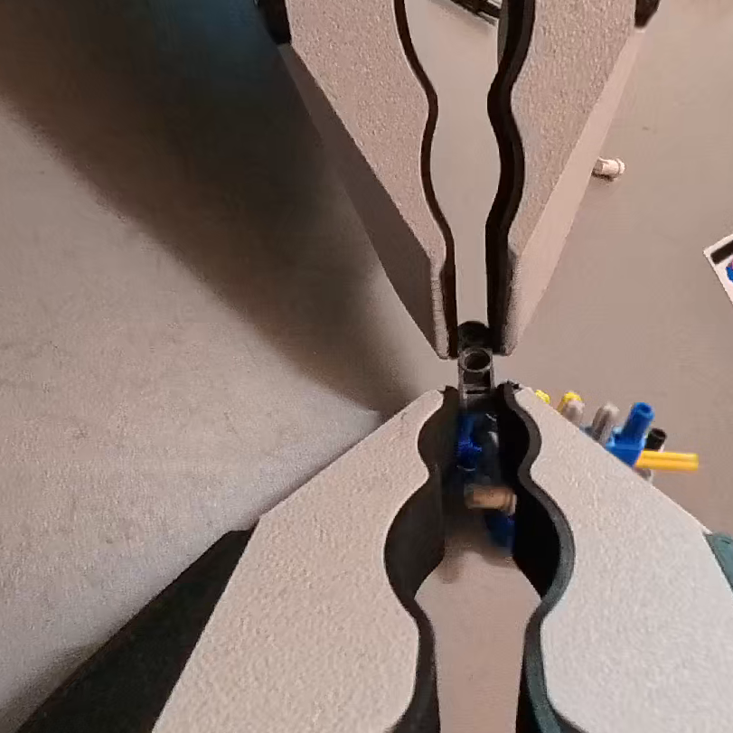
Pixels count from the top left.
**How far do you reckon the spot at x=117, y=493 is from the spot at x=724, y=139 (millimetres)? Leave out the unit.**
276

**Is it the case that the spot at x=117, y=493 is closer to the camera than the spot at x=724, y=139? (Y/N)**
Y

**Is the spot at x=592, y=378 out past 90 millimeters from the camera? (Y/N)**
Y

